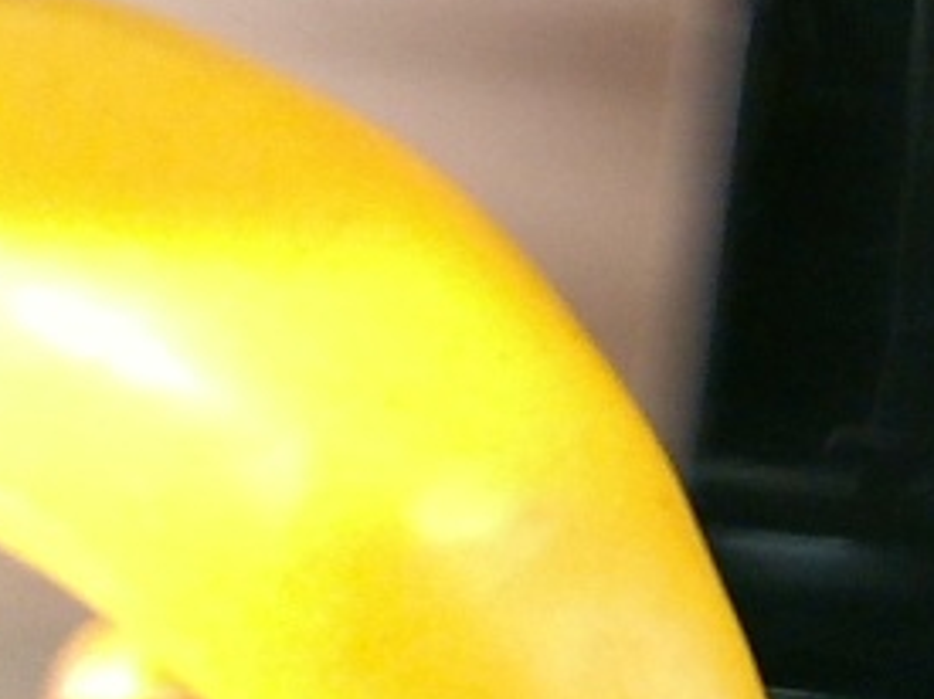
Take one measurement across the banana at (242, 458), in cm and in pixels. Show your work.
Physical size ≈ 3.8 cm
Opposite edges: (99, 612), (477, 208)
Size in the image = √((477 - 99)² + (612 - 208)²) = 553 px
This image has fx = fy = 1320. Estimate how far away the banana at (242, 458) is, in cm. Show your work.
Depth = focal length · physical size / size in the image = 1320 · 3.8 / 553 = 9.1 cm
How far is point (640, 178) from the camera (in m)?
0.324
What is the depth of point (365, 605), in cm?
8.8
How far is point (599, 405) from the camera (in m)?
0.097
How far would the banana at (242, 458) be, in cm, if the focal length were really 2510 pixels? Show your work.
Depth = focal length · physical size / size in the image = 2510 · 3.8 / 553 = 17.2 cm
